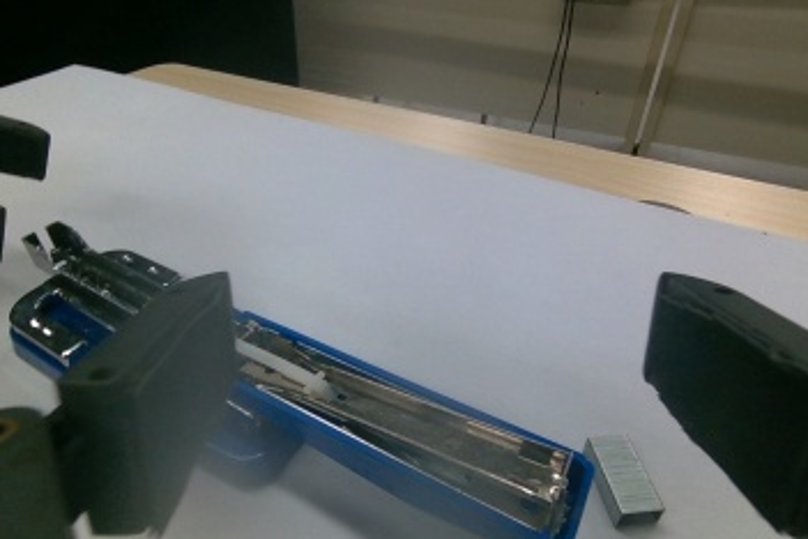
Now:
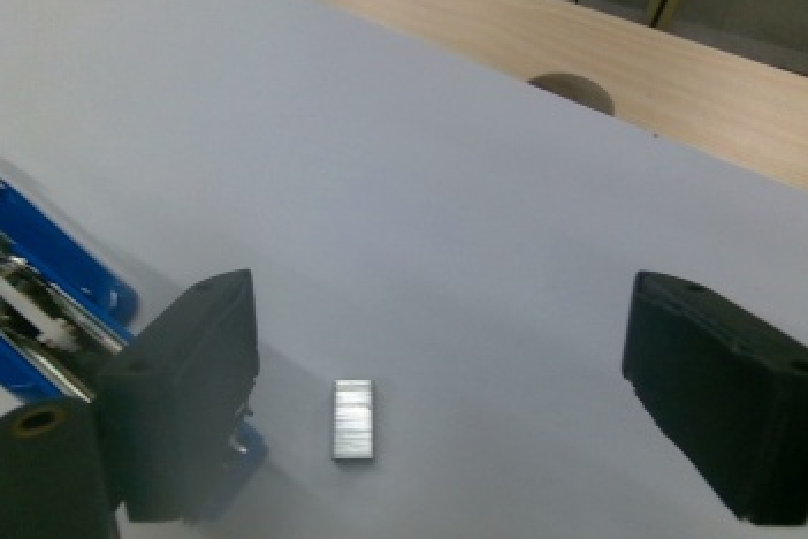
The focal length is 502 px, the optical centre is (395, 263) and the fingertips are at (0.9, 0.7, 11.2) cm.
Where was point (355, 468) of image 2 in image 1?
[640, 531]
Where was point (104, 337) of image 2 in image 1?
[375, 385]
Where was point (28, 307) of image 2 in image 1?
[284, 364]
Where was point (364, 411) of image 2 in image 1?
[632, 463]
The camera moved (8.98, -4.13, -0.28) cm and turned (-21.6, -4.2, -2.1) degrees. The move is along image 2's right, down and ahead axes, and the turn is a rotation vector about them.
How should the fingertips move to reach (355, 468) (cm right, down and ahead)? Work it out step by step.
Same point in image 1: (640, 531)
Lens distortion: small
Corrected for the turn = (640, 531) rotated by (21.6, 4.2, 2.1) degrees = (649, 334)
Shift in x = 649 - 355 = 294 px
Pixels from centre = 649 - 395 = 254 px
Depth = (focal length · move right - pixels from centre · move ahead) / shift = (502 · 8.98 - 254 · (-0.28)) / 294 = (4507.96 - (-71.12)) / 294 = 4579.08 / 294 = 15.6 cm
Right of the camera = (x - centre x) · depth / focal length = (355 - 395) · 15.6 / 502 = -1.2 cm
Down from the camera = (y - centre y) · depth / focal length = (468 - 263) · 15.6 / 502 = 6.4 cm
Offset = (right, down, depth) - fingertips = (-1.2, 6.4, 15.6) - (0.9, 0.7, 11.2) = (-2.1, 5.7, 4.4) cm
Between the fingers? no
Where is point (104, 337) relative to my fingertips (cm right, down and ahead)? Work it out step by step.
Same point in image 1: (375, 385)
Lens distortion: small
Corrected for the turn = (375, 385) rotated by (21.6, 4.2, 2.1) degrees = (411, 193)
Shift in x = 411 - 104 = 307 px
Pixels from centre = 411 - 395 = 16 px
Depth = (focal length · move right - pixels from centre · move ahead) / shift = (502 · 8.98 - 16 · (-0.28)) / 307 = (4507.96 - (-4.48)) / 307 = 4512.44 / 307 = 14.7 cm
Right of the camera = (x - centre x) · depth / focal length = (104 - 395) · 14.7 / 502 = -8.5 cm
Down from the camera = (y - centre y) · depth / focal length = (337 - 263) · 14.7 / 502 = 2.2 cm
Offset = (right, down, depth) - fingertips = (-8.5, 2.2, 14.7) - (0.9, 0.7, 11.2) = (-9.4, 1.5, 3.5) cm
Between the fingers? no
